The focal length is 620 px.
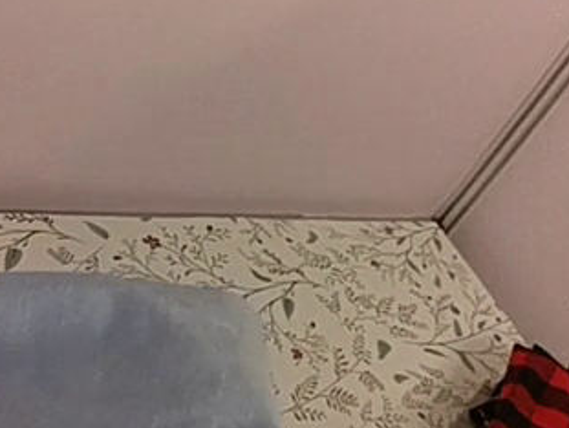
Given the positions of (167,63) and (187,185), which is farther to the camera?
(187,185)

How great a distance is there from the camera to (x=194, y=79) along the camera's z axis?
564mm

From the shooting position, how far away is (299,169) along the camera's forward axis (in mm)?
736

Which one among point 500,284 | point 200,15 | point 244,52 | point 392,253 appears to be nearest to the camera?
point 200,15

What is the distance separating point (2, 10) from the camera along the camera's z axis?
424mm

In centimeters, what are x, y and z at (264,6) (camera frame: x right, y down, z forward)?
(-1.8, -18.6, 53.8)

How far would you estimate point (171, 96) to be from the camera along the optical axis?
56.4 cm

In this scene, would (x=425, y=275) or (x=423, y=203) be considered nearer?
(x=425, y=275)

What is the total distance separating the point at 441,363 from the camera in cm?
70.0

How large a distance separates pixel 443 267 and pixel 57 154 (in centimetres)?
54.7

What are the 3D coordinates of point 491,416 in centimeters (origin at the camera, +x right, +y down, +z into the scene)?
(20.9, 20.5, 58.5)

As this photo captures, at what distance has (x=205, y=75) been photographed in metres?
0.568

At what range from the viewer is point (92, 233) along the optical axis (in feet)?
1.920

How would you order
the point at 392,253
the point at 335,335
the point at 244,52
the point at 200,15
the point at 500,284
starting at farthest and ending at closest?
the point at 500,284, the point at 392,253, the point at 335,335, the point at 244,52, the point at 200,15

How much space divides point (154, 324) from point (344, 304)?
57.6 centimetres

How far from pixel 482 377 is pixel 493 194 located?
1.082 ft

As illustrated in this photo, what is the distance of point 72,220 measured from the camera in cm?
58.2

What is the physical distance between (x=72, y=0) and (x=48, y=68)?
64 mm

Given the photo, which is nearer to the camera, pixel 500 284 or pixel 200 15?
pixel 200 15

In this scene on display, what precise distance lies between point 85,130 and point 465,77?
0.468 meters

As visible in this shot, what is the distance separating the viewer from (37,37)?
0.454 meters

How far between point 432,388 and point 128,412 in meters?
0.593

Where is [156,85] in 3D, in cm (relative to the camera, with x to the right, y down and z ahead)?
(-11.6, -11.6, 54.8)
